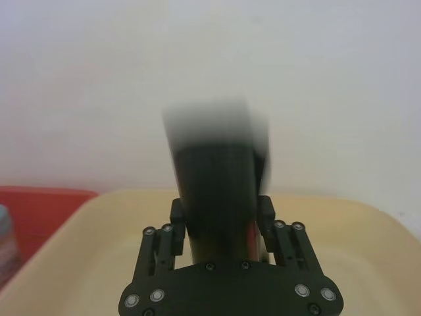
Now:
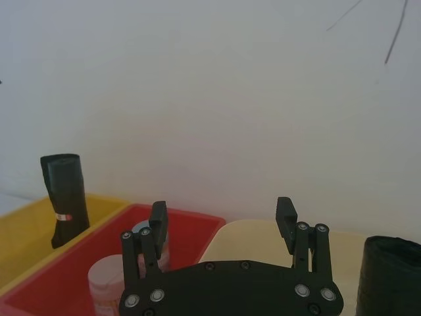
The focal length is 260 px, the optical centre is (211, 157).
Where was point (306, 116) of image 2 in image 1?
[183, 61]
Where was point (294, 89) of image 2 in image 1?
[167, 26]
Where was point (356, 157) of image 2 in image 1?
[241, 109]
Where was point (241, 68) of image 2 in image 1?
out of view
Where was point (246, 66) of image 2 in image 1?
out of view
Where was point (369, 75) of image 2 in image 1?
[248, 10]
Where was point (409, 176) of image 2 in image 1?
[292, 127]
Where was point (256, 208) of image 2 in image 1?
[140, 175]
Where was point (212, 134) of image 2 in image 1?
[74, 87]
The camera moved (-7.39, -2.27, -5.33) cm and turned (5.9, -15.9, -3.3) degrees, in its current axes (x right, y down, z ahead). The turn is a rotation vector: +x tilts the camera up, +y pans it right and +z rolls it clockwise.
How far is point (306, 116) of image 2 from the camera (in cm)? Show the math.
Same point in image 1: (183, 61)
Lens distortion: small
Corrected for the turn = (183, 61) rotated by (-5.9, 15.9, 3.3) degrees = (260, 90)
Shift in x = 260 − 306 = -46 px
Pixels from centre = 260 − 211 = 49 px
Depth = (focal length × move right − pixels from centre × move ahead) ÷ shift = (260 × (-7.39) − 49 × (-5.33)) ÷ (-46) = (-1921.4 − (-261.17)) ÷ (-46) = -1660.23 ÷ (-46) = 36.1 cm
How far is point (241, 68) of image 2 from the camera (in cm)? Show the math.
Same point in image 1: out of view, so can't triangulate
Estimated depth ≈ 37.1 cm
